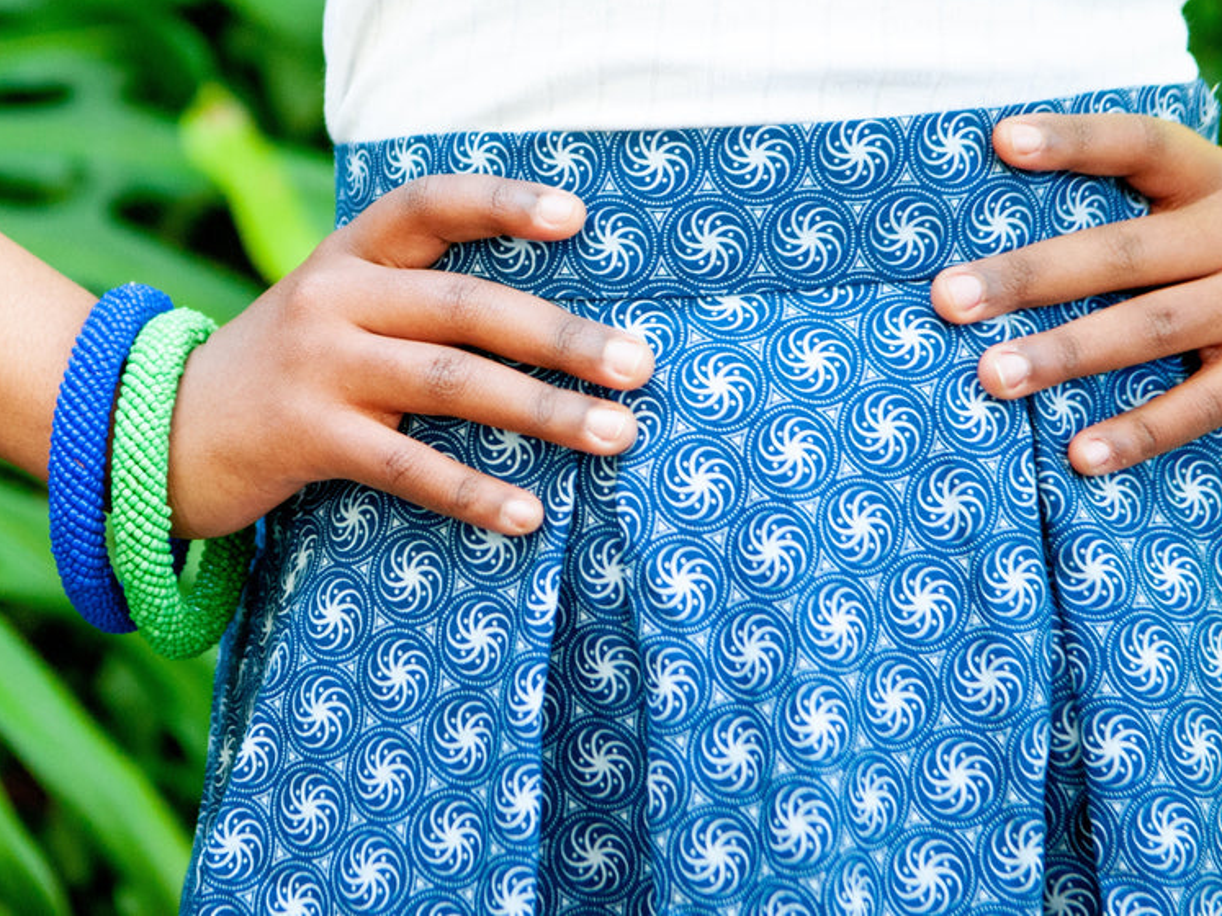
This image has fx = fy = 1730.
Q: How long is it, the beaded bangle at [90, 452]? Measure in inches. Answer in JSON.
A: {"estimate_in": 3.3}
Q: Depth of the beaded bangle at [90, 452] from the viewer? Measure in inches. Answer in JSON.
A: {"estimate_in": 17.5}
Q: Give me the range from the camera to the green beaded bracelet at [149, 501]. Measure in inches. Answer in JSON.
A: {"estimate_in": 17.4}
